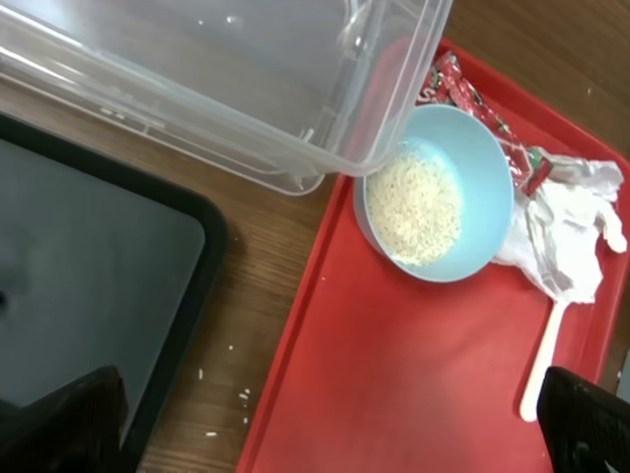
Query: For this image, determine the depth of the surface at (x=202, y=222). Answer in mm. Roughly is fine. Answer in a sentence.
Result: It's 279 mm away.
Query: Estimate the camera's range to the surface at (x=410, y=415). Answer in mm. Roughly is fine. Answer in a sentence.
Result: It's about 325 mm away.
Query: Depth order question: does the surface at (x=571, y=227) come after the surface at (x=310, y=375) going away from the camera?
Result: yep
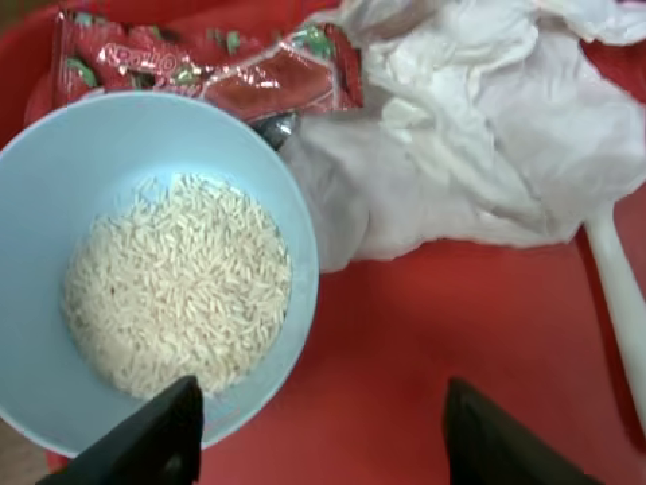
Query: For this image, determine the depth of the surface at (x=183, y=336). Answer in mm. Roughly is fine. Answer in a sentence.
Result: It's 164 mm away.
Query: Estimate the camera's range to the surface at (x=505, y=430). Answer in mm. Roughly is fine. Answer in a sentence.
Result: It's about 68 mm away.
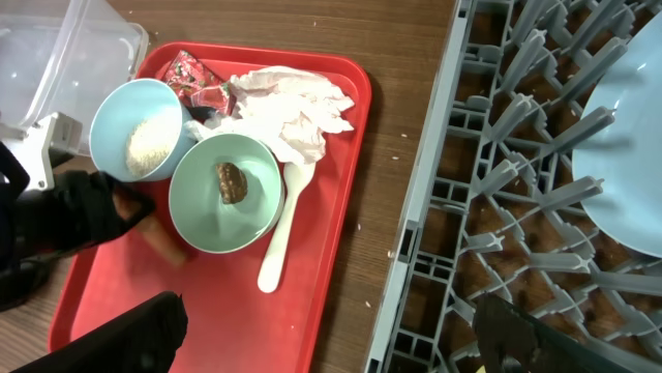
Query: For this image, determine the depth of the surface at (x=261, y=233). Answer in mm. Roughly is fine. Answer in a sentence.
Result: It's 318 mm away.
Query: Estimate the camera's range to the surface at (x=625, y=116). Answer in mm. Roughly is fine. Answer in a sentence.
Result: It's about 264 mm away.
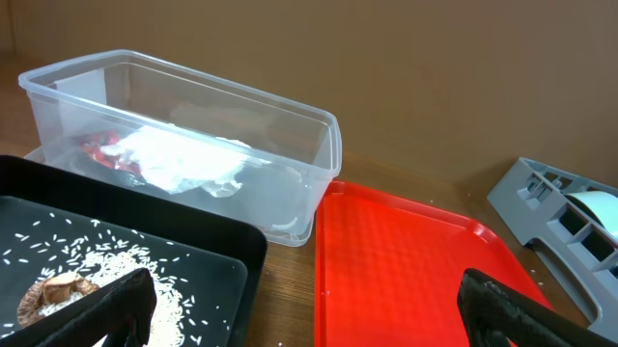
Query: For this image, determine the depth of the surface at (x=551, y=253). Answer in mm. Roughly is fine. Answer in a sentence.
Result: It's 469 mm away.
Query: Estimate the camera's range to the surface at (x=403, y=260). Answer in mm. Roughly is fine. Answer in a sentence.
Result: It's about 388 mm away.
